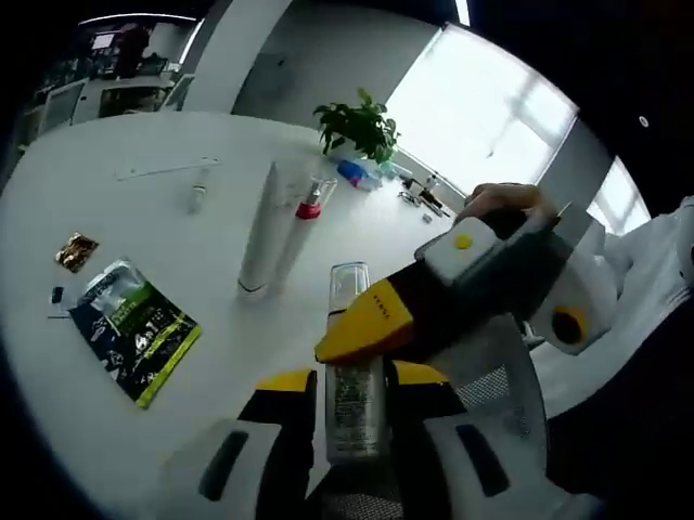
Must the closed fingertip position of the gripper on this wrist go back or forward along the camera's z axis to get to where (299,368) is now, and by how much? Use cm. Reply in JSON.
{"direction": "forward", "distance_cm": 11.0}

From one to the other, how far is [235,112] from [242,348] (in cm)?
417.7

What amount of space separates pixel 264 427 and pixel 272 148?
0.84 metres

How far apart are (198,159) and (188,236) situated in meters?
0.30

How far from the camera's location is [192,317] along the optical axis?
8.07 inches

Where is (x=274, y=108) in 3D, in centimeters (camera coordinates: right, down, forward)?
(-109.8, -216.8, 265.3)

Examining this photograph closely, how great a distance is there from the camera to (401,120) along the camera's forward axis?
84.09 inches

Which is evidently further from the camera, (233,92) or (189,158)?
(233,92)

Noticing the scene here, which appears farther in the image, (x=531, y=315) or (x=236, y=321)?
(x=236, y=321)

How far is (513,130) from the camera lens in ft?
5.33

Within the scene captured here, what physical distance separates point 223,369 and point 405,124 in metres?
2.62

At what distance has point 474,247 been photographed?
8.5 centimetres

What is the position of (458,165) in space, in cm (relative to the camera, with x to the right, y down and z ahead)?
(110.7, -97.2, 204.2)

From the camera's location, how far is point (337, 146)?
892 mm

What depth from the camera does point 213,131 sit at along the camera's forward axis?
609mm

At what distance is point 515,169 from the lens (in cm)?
176.0

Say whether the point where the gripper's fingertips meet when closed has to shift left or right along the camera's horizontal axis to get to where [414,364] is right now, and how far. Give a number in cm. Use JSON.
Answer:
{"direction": "right", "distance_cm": 3.2}

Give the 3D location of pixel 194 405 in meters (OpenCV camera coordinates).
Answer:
(-0.145, 0.136, 0.142)

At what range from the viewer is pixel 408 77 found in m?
1.90

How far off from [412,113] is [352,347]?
2.63m

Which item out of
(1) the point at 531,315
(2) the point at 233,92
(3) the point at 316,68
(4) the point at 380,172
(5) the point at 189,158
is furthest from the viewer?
(3) the point at 316,68

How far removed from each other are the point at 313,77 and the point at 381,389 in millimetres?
3307

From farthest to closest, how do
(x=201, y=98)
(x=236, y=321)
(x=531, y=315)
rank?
(x=201, y=98) > (x=236, y=321) > (x=531, y=315)

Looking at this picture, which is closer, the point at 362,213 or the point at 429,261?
the point at 429,261

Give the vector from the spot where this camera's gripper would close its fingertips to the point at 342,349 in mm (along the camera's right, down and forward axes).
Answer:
(-1, -12, -31)

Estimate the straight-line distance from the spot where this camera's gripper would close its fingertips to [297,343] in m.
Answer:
0.16

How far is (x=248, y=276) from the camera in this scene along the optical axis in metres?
0.23
